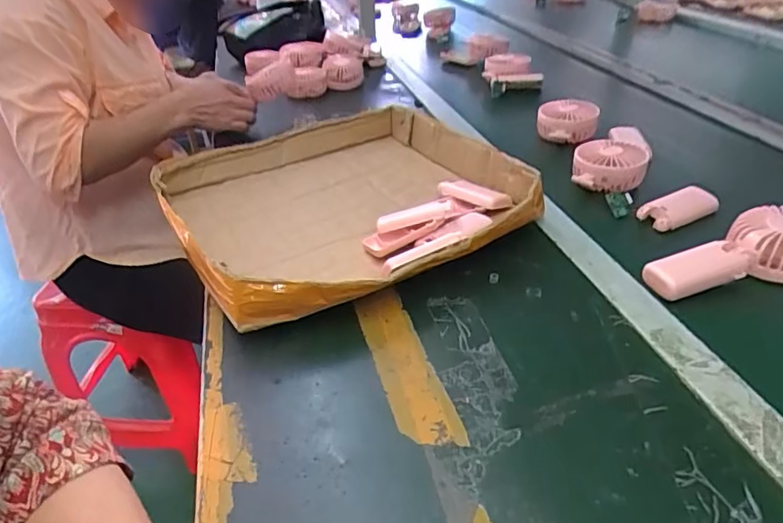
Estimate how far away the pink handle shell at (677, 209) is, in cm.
63.4
